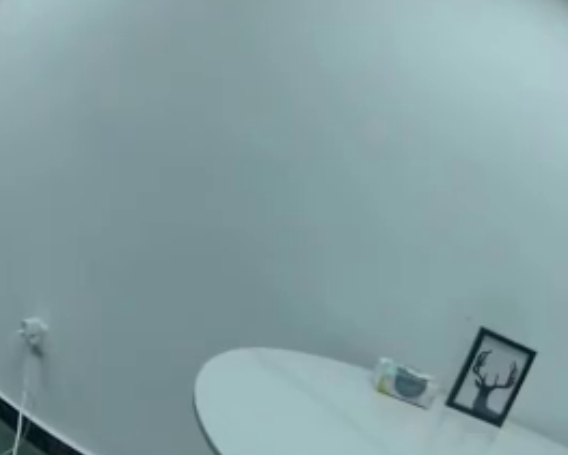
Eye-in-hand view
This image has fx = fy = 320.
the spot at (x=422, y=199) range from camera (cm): 80.9
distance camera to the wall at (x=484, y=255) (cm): 74.8
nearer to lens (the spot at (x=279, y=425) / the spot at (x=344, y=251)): spot at (x=279, y=425)
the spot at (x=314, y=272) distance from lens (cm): 82.5
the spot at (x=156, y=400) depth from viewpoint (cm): 85.2
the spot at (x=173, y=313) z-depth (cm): 88.9
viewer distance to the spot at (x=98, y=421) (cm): 87.9
